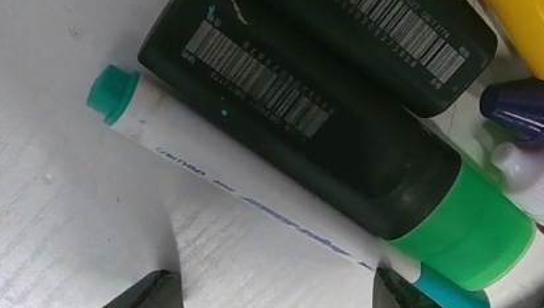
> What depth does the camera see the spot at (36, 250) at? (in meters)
Its depth is about 0.136 meters.
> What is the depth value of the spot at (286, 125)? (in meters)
About 0.118 meters.
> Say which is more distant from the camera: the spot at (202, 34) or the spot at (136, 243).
The spot at (136, 243), it's more distant.
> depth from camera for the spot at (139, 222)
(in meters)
Looks like 0.138 meters.
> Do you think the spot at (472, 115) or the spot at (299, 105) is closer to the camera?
The spot at (299, 105) is closest.
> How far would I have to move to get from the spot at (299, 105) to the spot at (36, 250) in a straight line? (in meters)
approx 0.073 meters
